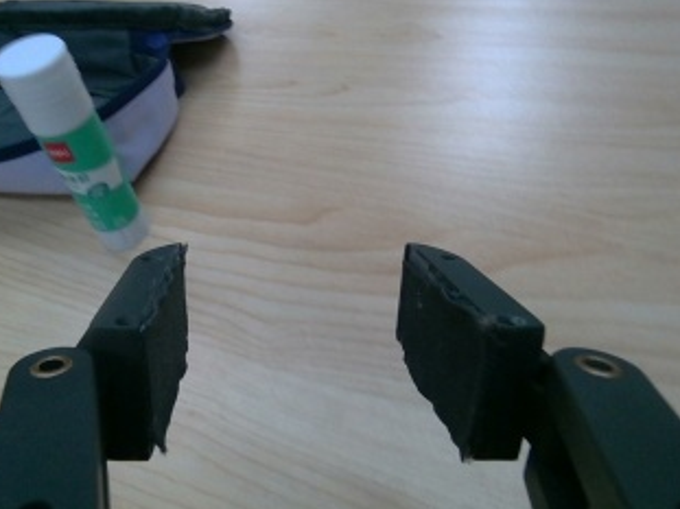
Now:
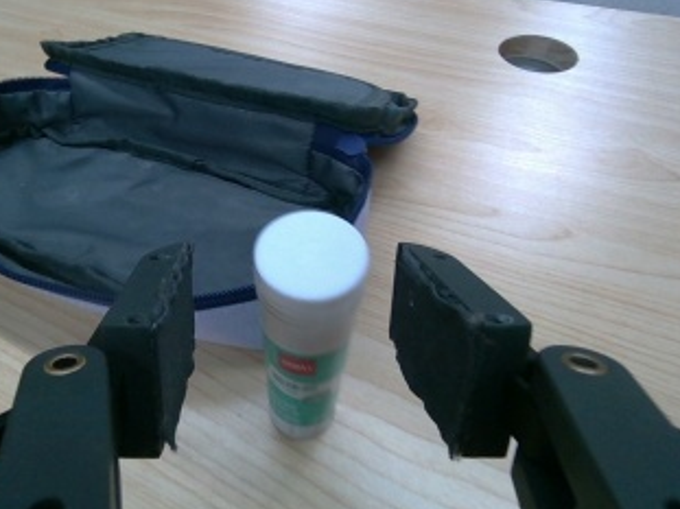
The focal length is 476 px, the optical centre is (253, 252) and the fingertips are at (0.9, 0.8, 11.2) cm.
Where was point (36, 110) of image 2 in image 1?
out of view
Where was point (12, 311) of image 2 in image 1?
out of view
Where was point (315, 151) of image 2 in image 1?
[136, 54]
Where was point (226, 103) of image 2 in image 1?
[62, 28]
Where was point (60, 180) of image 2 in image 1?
out of view
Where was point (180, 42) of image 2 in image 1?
[44, 1]
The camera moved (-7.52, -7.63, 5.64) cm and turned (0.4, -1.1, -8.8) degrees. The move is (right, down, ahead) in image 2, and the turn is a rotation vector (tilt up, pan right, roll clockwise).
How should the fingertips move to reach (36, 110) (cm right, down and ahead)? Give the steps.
Match in image 1: out of view, so can't triangulate
Estimated depth ≈ 27.2 cm
Right of the camera = (x - centre x) × depth / focal length = (36 - 253) × 27.2 / 476 = -12.4 cm
Down from the camera = (y - centre y) × depth / focal length = (110 - 252) × 27.2 / 476 = -8.1 cm
From the fingertips = (right, down, depth) - fingertips = (-12.4, -8.1, 27.2) - (0.9, 0.8, 11.2) = (-13.3, -8.9, 16.0) cm
If I closed now, would that point be between the fingertips? no
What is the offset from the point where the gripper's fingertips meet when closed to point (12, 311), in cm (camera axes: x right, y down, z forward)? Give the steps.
Match in image 1: out of view, so can't triangulate
Estimated depth ≈ 21.4 cm
Right of the camera = (x - centre x) × depth / focal length = (12 - 253) × 21.4 / 476 = -10.8 cm
Down from the camera = (y - centre y) × depth / focal length = (311 - 252) × 21.4 / 476 = 2.7 cm
From the fingertips = (right, down, depth) - fingertips = (-10.8, 2.7, 21.4) - (0.9, 0.8, 11.2) = (-11.7, 1.9, 10.2) cm
If I closed now, would that point be between the fingertips? no
